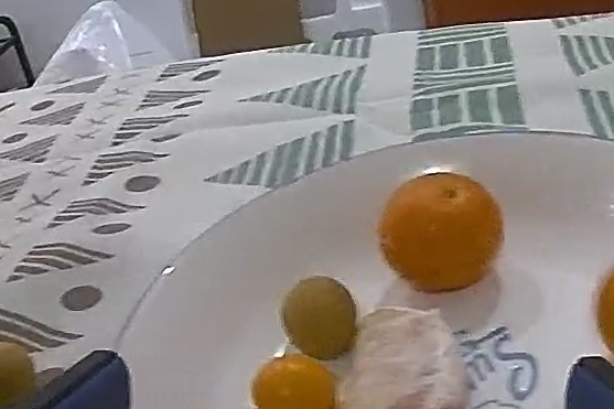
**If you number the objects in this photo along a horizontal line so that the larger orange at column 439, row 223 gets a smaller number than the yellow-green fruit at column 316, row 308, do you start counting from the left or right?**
right

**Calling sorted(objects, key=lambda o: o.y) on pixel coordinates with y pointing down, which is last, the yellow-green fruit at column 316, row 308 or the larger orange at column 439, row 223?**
the yellow-green fruit

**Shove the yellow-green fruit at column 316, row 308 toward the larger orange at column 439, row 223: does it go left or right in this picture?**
right

